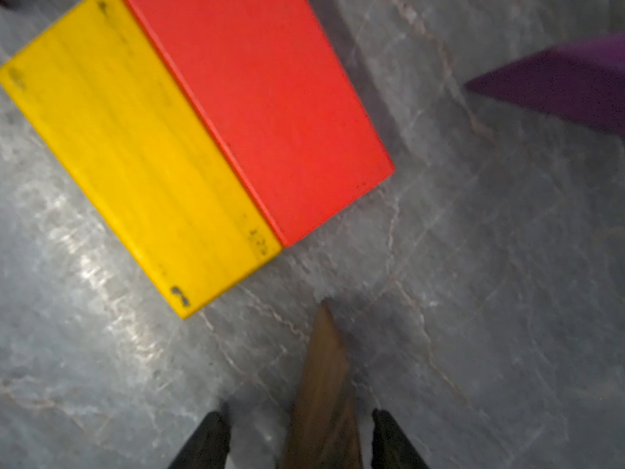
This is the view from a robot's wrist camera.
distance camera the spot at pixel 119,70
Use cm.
6.3 centimetres

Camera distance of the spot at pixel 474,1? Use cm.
8.5 centimetres

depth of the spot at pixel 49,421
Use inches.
3.4 inches

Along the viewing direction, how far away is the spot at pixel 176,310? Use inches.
2.8 inches

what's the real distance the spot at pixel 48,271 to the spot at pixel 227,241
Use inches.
2.0 inches

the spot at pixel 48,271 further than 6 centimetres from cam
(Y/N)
Y

